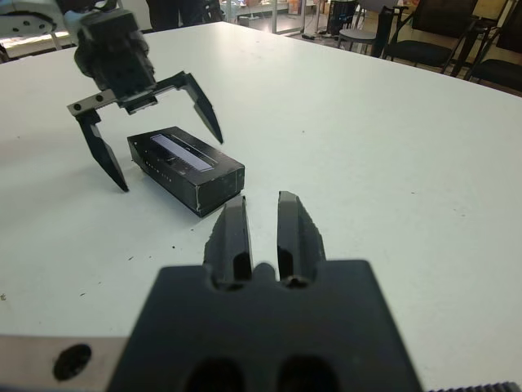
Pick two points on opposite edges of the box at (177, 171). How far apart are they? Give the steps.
True size ≈ 5.9 cm
Edge pixels: (164, 188), (202, 141)
Apparent size = √((202 - 164)² + (188 - 141)²) = 60 px
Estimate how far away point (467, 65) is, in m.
1.836
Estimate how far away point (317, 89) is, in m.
0.426
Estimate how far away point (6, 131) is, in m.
0.321
